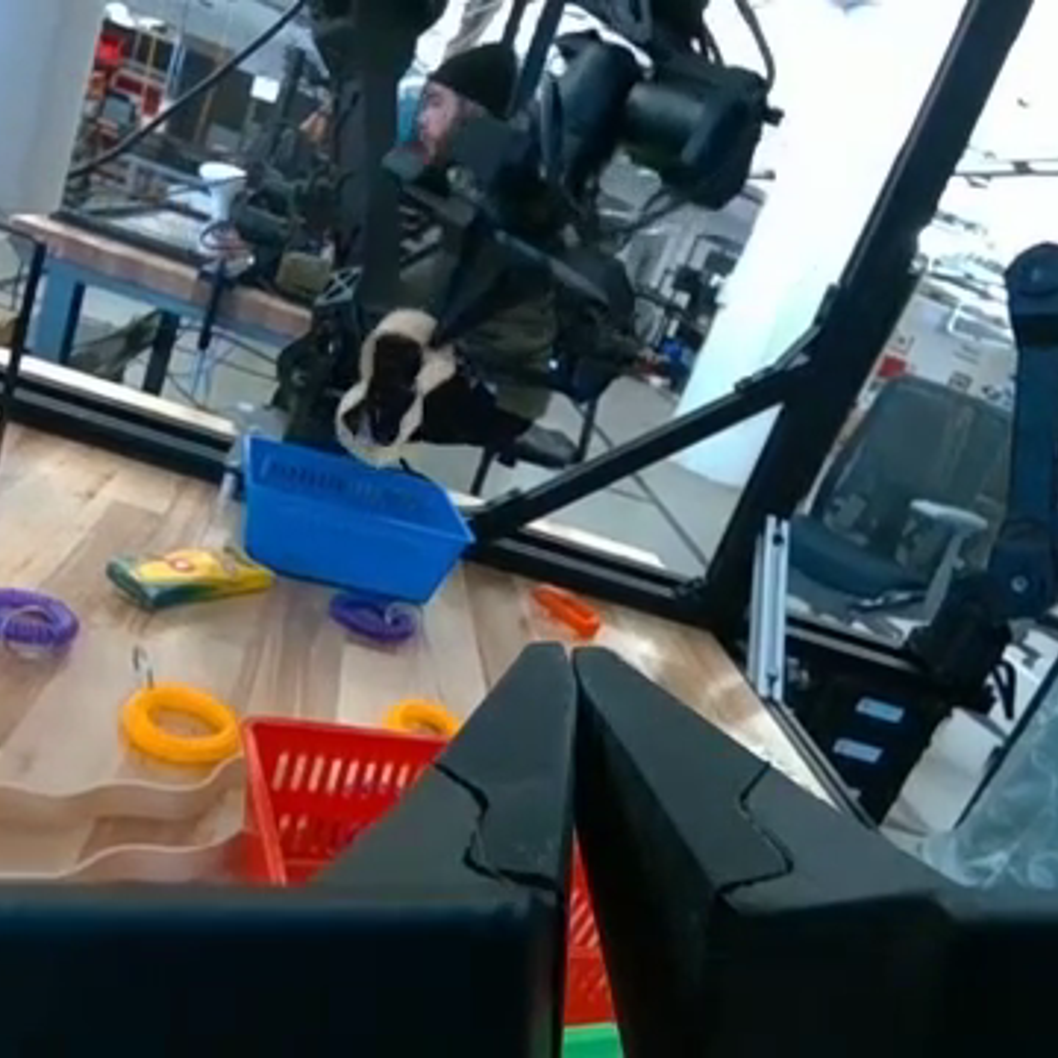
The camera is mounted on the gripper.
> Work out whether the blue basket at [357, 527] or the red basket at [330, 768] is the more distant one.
The blue basket
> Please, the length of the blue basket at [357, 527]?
14.0cm
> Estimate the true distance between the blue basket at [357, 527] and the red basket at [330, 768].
26.6cm
